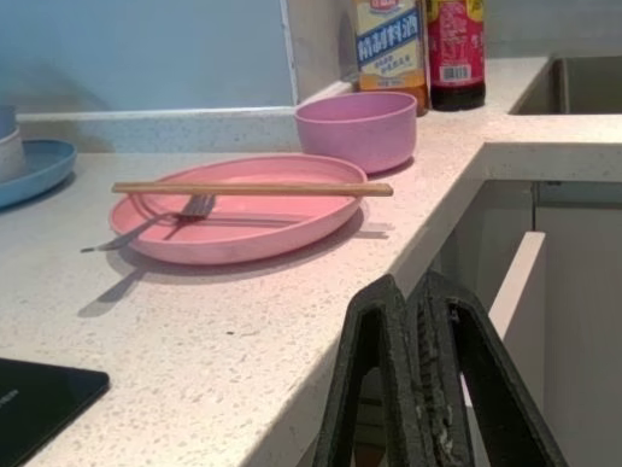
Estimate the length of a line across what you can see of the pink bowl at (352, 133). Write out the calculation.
True size ≈ 10.6 cm
Endpoints: (299, 133), (415, 133)
Size in pixels = 415 - 299 = 116 px
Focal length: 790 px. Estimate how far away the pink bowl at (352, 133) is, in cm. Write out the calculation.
Distance = focal length * true size / size in pixels = 790 * 10.6 / 116 = 72.2 cm
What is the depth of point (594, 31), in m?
1.250
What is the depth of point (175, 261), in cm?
54.7
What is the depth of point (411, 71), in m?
0.880
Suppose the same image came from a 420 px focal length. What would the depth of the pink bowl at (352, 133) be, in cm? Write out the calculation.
Distance = focal length * true size / size in pixels = 420 * 10.6 / 116 = 38.4 cm
